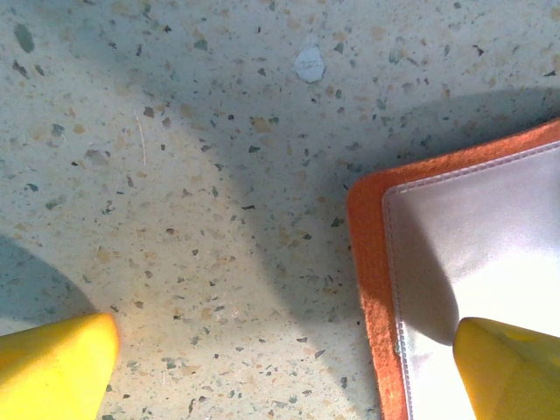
| the spot at (446, 19) distance from viewpoint | 8.2 centimetres |
| the spot at (456, 101) depth | 8.7 centimetres |
| depth at the spot at (30, 199) | 8.3 centimetres |
